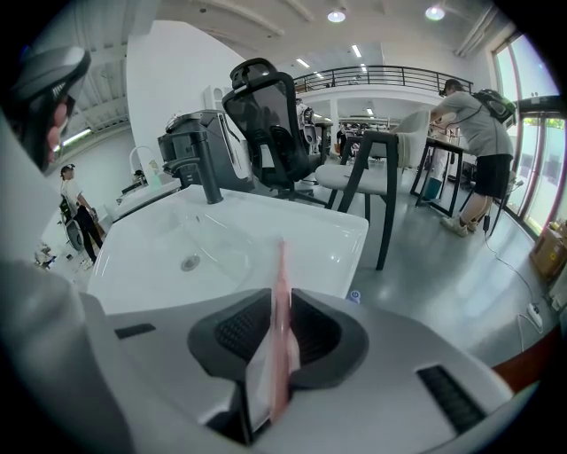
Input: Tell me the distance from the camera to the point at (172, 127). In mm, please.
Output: 901 mm
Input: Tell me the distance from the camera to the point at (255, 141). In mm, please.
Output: 780 mm
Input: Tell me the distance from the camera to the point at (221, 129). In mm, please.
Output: 1107 mm
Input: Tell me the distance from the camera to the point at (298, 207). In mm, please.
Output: 240 mm
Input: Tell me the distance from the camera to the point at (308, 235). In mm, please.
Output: 184 mm
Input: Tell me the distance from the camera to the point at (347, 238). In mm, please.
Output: 167 mm
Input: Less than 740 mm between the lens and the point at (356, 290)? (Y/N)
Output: Y
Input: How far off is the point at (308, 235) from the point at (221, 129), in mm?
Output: 1482 mm
